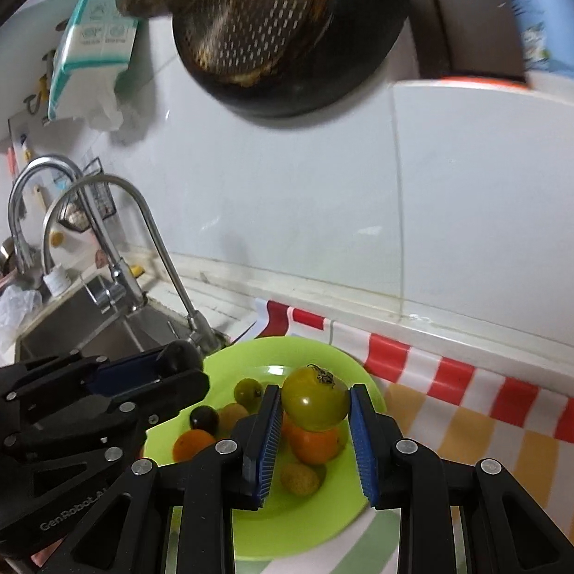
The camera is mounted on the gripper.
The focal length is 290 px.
### If the fingers spread to 0.53 inches, is the green tomato at (315, 397) narrow enough for them? Yes or no?
no

### Moving the green tomato at (315, 397) toward the green plate at (291, 525): up or down, as seen in the picture?
down

### So to get the green plate at (291, 525) to the green tomato at (315, 397), are we moving it closer to the camera or farther from the camera?
closer

